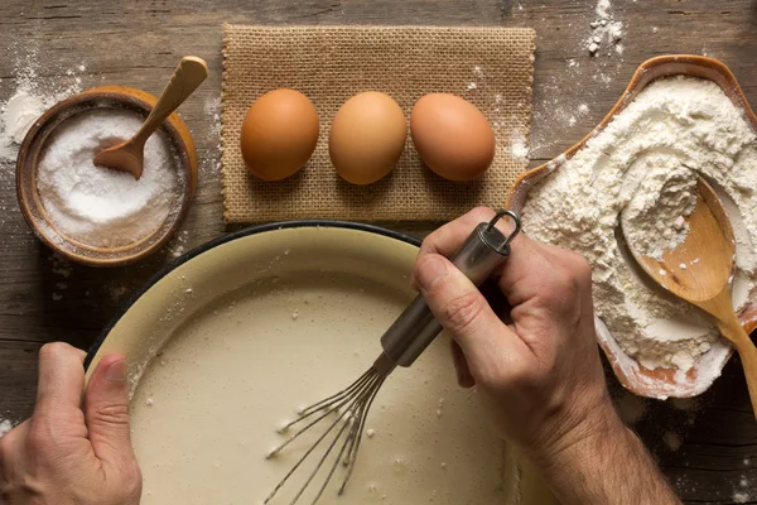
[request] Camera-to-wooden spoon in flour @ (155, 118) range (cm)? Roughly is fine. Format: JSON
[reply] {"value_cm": 65}
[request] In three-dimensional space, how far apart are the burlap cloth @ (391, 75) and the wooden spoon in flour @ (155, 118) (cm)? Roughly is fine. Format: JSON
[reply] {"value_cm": 16}
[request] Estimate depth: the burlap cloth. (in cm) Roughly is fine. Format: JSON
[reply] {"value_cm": 73}
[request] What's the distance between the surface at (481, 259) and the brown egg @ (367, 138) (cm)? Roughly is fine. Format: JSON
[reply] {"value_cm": 14}
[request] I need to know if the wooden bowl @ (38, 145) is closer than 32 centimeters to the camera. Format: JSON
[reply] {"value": false}
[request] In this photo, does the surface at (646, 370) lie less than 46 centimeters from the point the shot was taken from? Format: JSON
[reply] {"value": false}
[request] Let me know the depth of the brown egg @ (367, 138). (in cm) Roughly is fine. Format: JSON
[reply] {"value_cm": 69}
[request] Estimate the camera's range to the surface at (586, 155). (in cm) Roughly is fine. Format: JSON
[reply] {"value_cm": 69}
